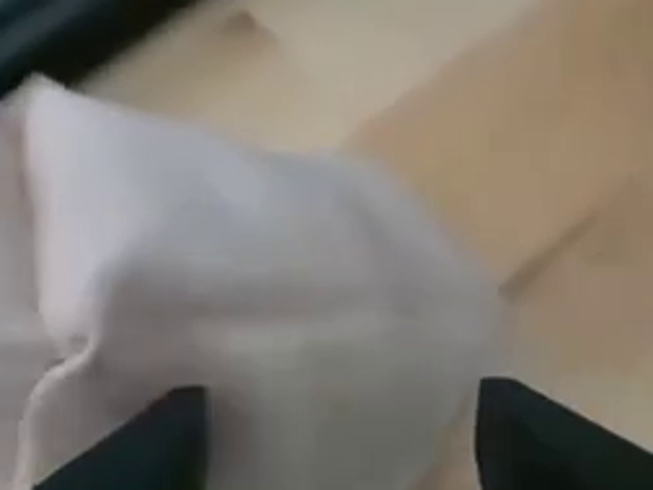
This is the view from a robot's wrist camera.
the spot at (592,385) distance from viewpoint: 5.4 inches
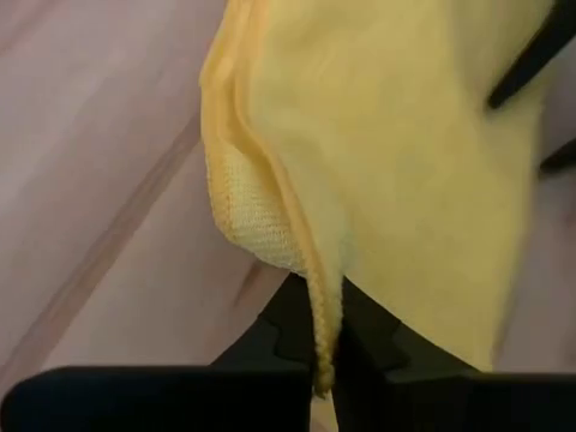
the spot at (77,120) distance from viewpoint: 5.9 inches
